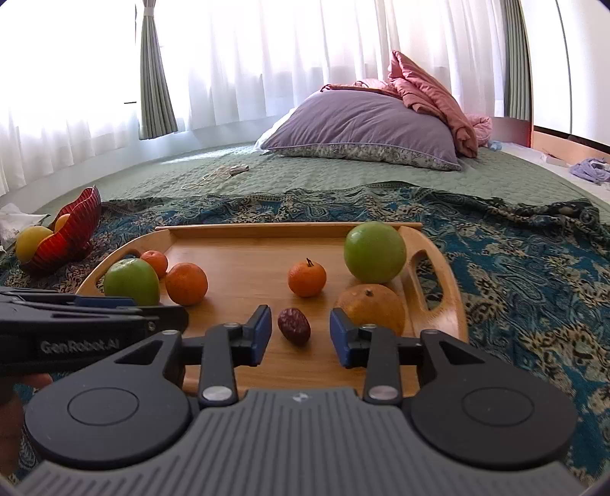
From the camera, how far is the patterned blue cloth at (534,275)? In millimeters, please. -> Roughly 237 mm.
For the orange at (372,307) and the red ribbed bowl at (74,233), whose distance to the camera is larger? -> The red ribbed bowl, it's more distant.
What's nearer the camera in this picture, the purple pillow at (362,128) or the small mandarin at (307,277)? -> It's the small mandarin.
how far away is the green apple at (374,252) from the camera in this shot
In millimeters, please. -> It's 235 mm away.
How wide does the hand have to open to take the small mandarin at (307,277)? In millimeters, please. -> 34 mm, roughly.
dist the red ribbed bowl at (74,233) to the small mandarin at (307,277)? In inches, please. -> Roughly 14.6 in in a straight line.
